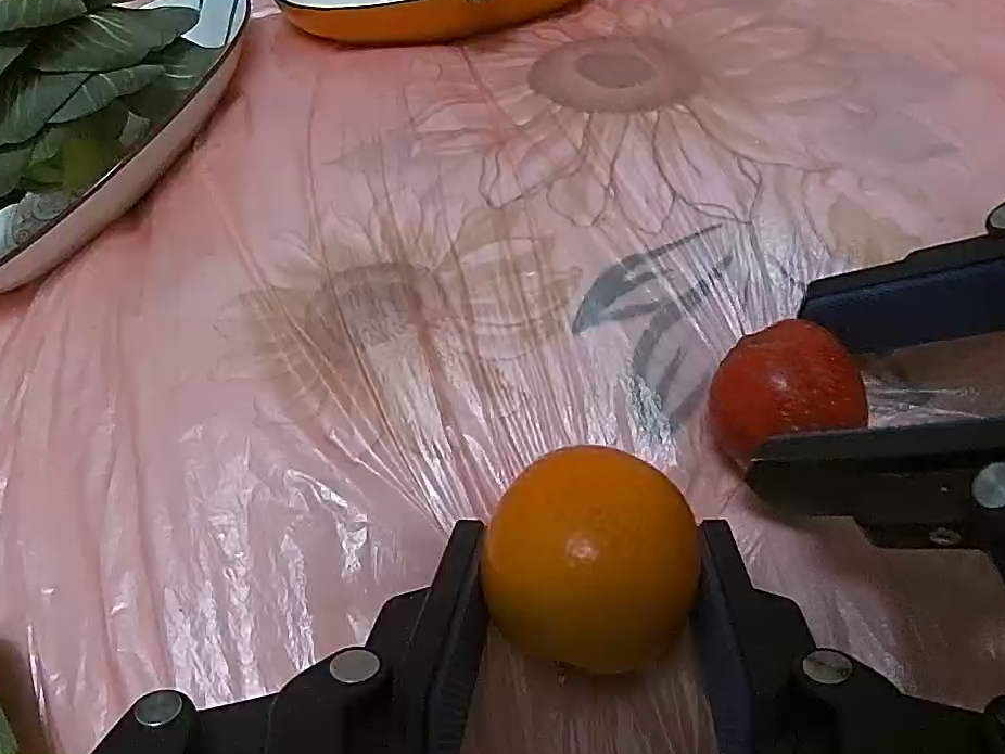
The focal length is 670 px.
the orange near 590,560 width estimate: 0.03 meters.
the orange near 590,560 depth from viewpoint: 0.09 meters.
